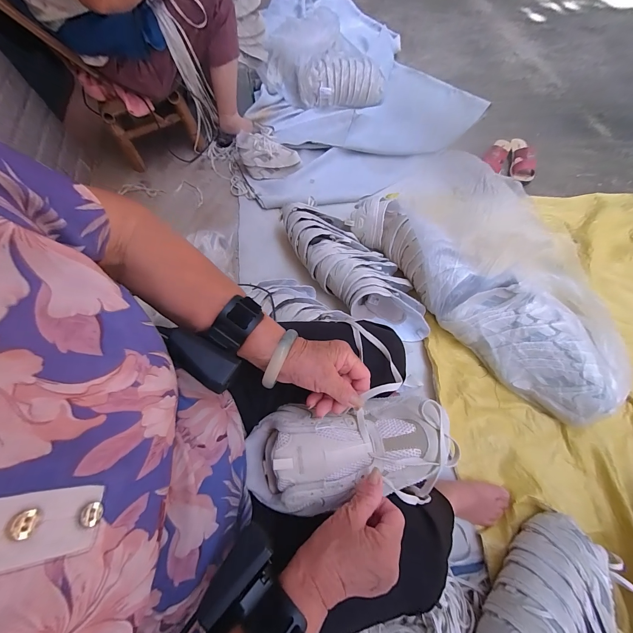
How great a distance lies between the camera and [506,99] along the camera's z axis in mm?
1369

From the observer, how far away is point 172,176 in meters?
1.168

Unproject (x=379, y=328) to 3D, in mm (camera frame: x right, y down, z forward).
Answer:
(90, 17, 425)

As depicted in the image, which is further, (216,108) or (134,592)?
(216,108)

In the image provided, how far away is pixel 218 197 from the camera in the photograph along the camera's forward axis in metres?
1.121

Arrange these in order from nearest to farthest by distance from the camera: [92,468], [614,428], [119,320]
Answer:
[92,468] → [119,320] → [614,428]

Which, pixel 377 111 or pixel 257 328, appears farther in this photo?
pixel 377 111

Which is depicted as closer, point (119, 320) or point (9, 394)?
point (9, 394)

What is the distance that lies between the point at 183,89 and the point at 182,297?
1.096 metres

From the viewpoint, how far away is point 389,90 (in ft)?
4.273

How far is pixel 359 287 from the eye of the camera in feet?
2.537

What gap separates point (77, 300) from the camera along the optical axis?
187 mm

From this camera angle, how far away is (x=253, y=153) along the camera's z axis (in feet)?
3.408

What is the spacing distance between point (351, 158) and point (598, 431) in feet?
3.686

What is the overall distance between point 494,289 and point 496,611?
644 mm

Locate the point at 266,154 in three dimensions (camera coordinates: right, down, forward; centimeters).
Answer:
(-18.0, -57.8, 105.3)

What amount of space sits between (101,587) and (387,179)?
1139 mm

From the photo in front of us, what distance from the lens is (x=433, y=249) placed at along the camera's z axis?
763 millimetres

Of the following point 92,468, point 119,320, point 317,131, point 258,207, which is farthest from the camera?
point 317,131

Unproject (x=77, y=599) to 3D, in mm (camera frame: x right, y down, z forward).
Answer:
(-128, 151, 158)

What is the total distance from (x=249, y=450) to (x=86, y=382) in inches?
8.34

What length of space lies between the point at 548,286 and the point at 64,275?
0.983m

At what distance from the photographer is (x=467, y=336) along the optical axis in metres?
0.778
